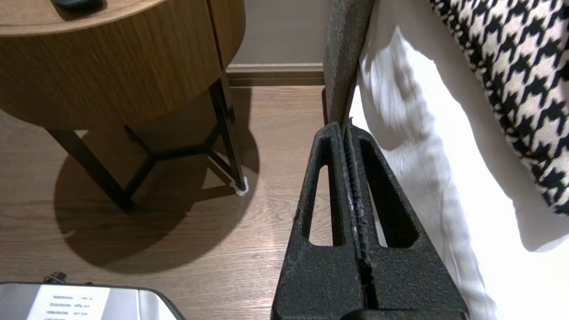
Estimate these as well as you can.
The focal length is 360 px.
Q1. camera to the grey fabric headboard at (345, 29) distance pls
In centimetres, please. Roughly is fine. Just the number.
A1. 60

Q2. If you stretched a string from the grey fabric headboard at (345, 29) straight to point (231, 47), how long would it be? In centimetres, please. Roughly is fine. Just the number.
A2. 20

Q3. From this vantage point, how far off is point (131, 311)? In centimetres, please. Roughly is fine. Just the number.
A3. 58

